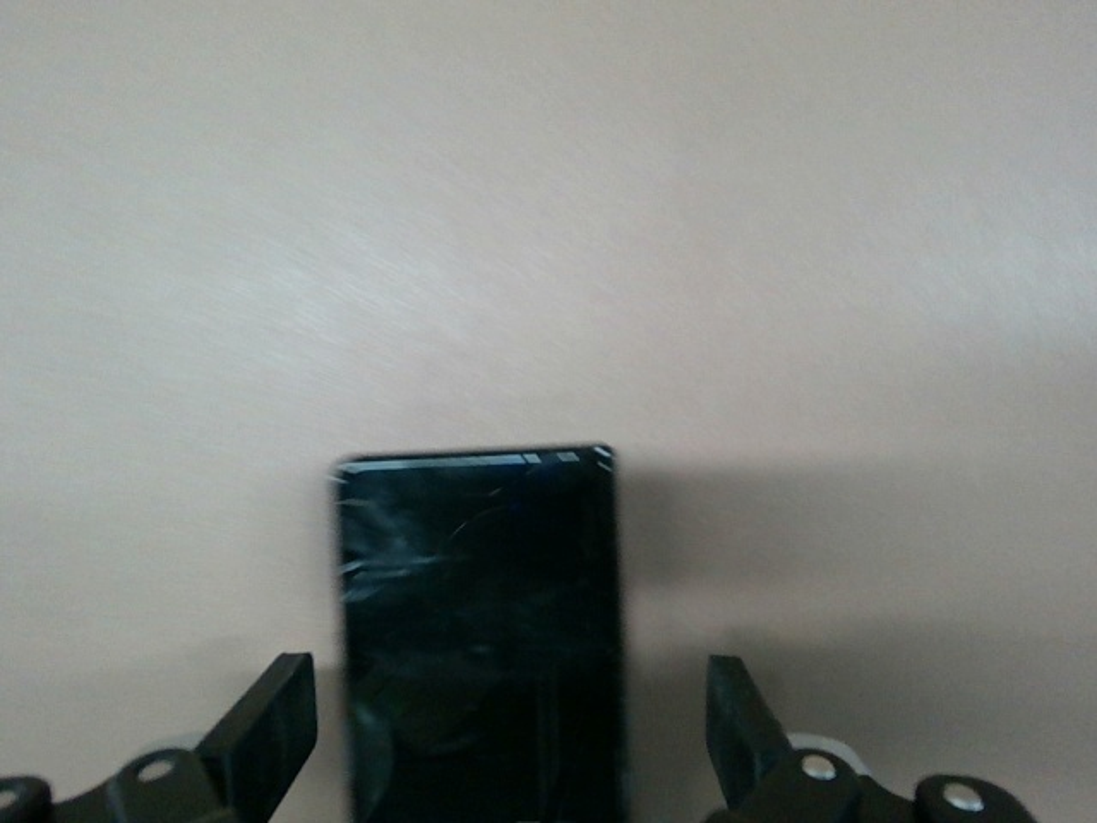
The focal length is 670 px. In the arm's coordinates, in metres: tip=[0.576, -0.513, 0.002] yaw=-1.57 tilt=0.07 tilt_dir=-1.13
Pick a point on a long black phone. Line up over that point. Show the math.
Long black phone: at (482, 626)
Where the gripper would land: (512, 670)
Error right in the image ~ -0.006 m
Error up in the image ~ 0.020 m
Image right, in the arm's axes = (cos(yaw), sin(yaw)) = (cos(-1.57), sin(-1.57)) = (0.001, -1.000)
Image up, in the arm's axes = (-sin(yaw), cos(yaw)) = (1.000, 0.001)
Move = error right * image right + error up * image up = -0.006 * (0.001, -1.000) + 0.020 * (1.000, 0.001) = (0.020, 0.006) m
Goal = tip + move = (0.576, -0.513) + (0.020, 0.006) = (0.596, -0.507) m
Length of the move = sqrt(0.020**2 + 0.006**2) = 0.021 m
Lined up already (within 0.02 m)? 0.021 >= 0.02, so no
